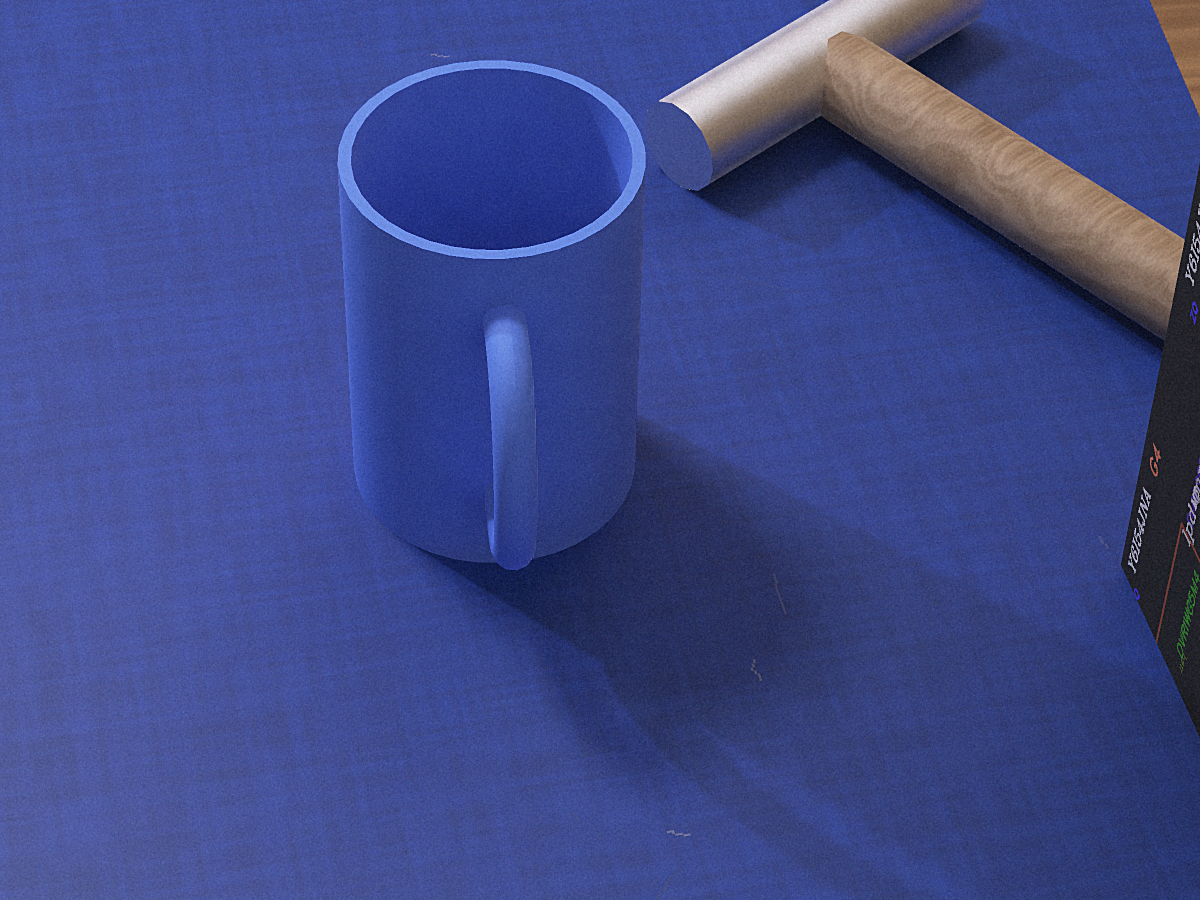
### I need the actual distance from point (564,222) to the mug at (493,307), not the on-screen one. Round it. Say it as you would aloud.
seven centimetres

### When you look at this picture and think about how far things are from the camera, which would you say is nearer, point (574,71) or point (541,216)?
point (541,216)

### Under 100 centimetres from the camera, the mug at (493,307)? Write 1 for yes and 0 for no.
1

### Determine whether point (564,222) is located at a distance greater than 130 centimetres from the camera. Write 1 for yes and 0 for no.
0

### How far do you reckon point (541,216) is from point (984,761)? Round it. Say it as you would aloud.
seventeen centimetres

### What's the range from the camera to point (425,193)? Round it. Say it as you would aloud.
seventy-seven centimetres

### Guess how far point (984,761) is from the lens. Round it. Say it as you would aloud.
seventy-three centimetres

### Distance of point (490,65) from the lens? Round it. Say it as you would aloud.
seventy-five centimetres

